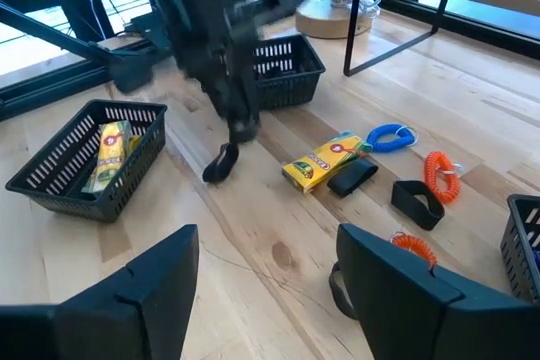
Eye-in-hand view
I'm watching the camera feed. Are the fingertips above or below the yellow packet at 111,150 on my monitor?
below
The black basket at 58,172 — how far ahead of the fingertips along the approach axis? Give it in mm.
250 mm
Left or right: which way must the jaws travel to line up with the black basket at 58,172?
left
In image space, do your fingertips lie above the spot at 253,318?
yes
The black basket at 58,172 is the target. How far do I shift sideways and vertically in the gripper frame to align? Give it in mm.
left: 223 mm; down: 66 mm
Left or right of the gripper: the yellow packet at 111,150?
left
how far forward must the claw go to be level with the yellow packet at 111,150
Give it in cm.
25 cm
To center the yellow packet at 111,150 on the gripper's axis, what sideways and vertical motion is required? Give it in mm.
left: 159 mm; down: 41 mm
